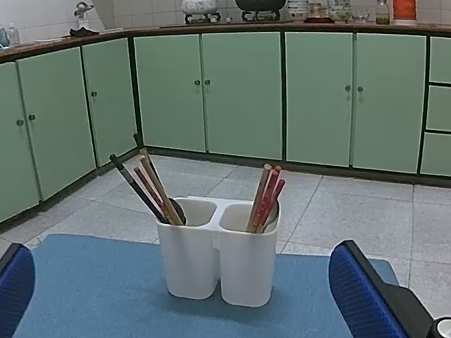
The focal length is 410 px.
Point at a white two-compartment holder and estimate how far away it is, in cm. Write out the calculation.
Location: (205, 252)
Endpoints: (160, 246), (274, 256)
Size in the image = sqrt((274 - 160)^2 + (256 - 246)^2) = 114 px
Real size: about 14.0 cm
Depth = focal length * real size / size in the image = 410 * 14.0 / 114 = 50.4 cm
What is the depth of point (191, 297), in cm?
51.4
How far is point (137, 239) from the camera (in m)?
1.609
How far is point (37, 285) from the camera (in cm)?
55.3
